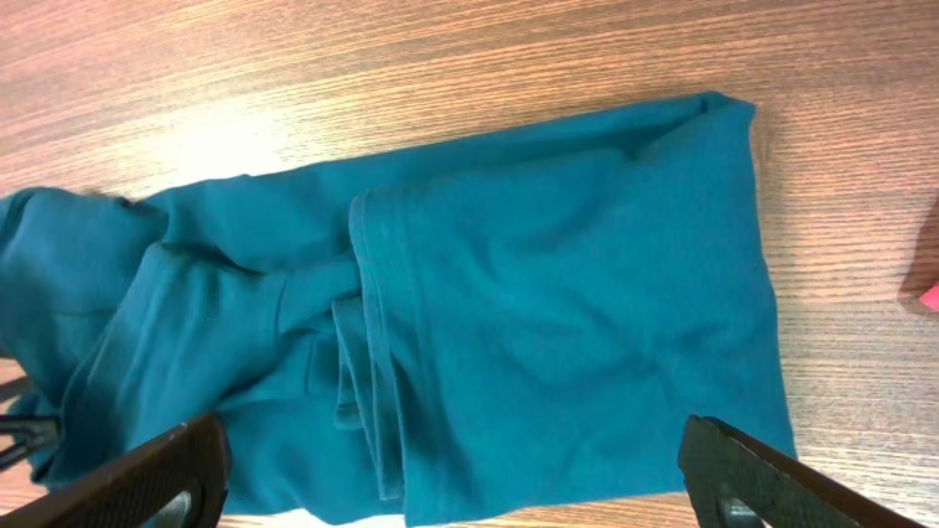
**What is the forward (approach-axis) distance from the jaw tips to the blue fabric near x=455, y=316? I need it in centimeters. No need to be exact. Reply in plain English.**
Only counting the approach direction, the blue fabric near x=455, y=316 is forward of the fingertip plane by 13 centimeters.

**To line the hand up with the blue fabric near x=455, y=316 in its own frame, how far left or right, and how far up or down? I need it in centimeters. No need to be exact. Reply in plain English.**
In the tool frame, pointing the fingers straight at the blue fabric near x=455, y=316 calls for a shift of 1 centimeter to the left and 5 centimeters down.

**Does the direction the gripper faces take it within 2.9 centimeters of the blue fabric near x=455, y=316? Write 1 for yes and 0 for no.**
0

